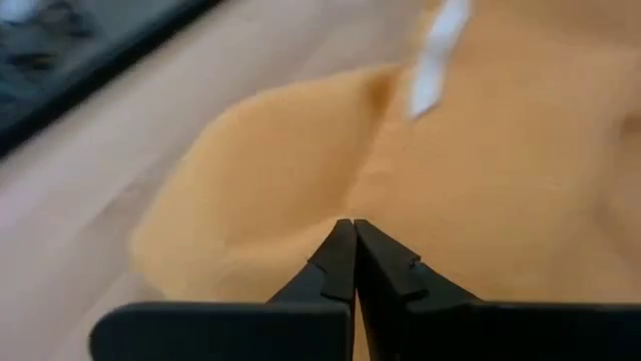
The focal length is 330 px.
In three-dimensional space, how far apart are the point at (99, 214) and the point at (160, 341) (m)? approx. 0.222 metres
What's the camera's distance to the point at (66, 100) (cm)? approx. 28.4 centimetres
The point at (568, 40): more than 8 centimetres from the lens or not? yes
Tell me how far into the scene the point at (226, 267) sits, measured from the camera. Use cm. approx. 14.4 centimetres
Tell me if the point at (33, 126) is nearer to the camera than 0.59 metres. yes
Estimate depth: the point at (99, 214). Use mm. approx. 216 millimetres
